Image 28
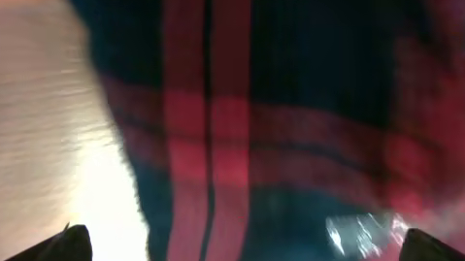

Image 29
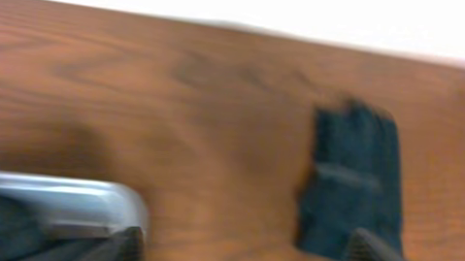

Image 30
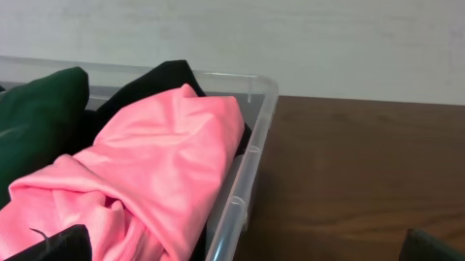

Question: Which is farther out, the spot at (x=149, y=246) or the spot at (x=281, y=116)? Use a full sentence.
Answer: Of the spot at (x=149, y=246) and the spot at (x=281, y=116), the more remote from the camera is the spot at (x=281, y=116).

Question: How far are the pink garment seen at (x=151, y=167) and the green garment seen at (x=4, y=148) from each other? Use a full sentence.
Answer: The actual distance between the pink garment seen at (x=151, y=167) and the green garment seen at (x=4, y=148) is close to 100 millimeters.

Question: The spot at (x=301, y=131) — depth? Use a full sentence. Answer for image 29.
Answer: The distance between the lens and the spot at (x=301, y=131) is 420 millimeters.

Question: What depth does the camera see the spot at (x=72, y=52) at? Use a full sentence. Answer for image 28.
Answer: The spot at (x=72, y=52) has a depth from the camera of 136 millimeters.

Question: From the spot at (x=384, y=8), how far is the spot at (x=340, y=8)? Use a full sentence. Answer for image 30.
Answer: The actual distance between the spot at (x=384, y=8) and the spot at (x=340, y=8) is close to 72 millimeters.

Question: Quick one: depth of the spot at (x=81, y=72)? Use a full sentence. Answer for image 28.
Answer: In camera coordinates, the spot at (x=81, y=72) has a depth of 138 millimeters.

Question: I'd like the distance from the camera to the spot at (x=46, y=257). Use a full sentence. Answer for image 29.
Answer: From where the picture was taken, the spot at (x=46, y=257) is about 209 millimeters away.

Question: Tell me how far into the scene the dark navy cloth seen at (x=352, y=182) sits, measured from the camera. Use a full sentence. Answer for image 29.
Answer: The camera is separated from the dark navy cloth seen at (x=352, y=182) by 402 millimeters.

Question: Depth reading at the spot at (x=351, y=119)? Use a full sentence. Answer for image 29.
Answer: From the look of it, the spot at (x=351, y=119) is 438 millimeters from the camera.

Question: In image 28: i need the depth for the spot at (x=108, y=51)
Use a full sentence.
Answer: The spot at (x=108, y=51) sits 137 millimeters from the camera.

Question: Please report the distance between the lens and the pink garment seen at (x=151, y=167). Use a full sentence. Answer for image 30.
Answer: The camera sees the pink garment seen at (x=151, y=167) at a depth of 218 millimeters.

